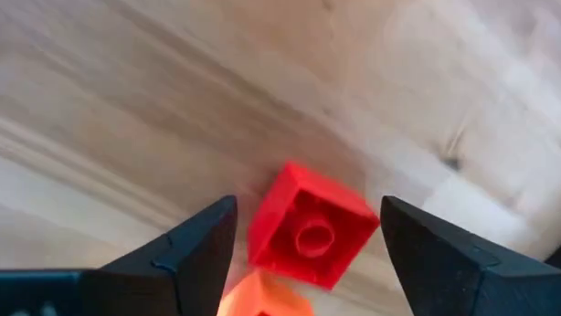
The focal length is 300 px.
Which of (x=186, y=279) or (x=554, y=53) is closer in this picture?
(x=186, y=279)

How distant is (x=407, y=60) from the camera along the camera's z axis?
3.98 inches

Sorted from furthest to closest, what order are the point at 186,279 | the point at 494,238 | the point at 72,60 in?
the point at 494,238, the point at 72,60, the point at 186,279

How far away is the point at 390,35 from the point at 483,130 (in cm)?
5.7

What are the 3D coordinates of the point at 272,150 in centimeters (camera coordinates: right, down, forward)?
(-0.3, -0.3, 10.5)

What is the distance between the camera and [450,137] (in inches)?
4.55

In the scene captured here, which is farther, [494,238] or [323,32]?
[494,238]

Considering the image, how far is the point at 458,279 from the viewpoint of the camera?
0.066 m

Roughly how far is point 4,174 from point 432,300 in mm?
132

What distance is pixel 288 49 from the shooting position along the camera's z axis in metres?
0.093

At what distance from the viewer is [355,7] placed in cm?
9.2

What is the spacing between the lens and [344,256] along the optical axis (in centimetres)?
10.1

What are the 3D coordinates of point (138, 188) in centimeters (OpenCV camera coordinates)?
(-4.9, 1.1, 10.2)

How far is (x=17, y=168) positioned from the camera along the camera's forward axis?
94 millimetres

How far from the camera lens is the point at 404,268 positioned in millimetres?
89

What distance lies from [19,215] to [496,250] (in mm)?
140

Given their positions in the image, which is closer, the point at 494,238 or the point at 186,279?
the point at 186,279

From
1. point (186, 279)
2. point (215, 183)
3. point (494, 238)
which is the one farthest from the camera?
point (494, 238)

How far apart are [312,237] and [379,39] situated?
0.068 m

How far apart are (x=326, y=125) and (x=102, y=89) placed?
72 mm

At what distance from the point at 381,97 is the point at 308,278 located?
68 millimetres

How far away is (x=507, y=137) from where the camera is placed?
120mm

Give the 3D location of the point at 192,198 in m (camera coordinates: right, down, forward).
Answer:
(-0.032, 0.015, 0.107)
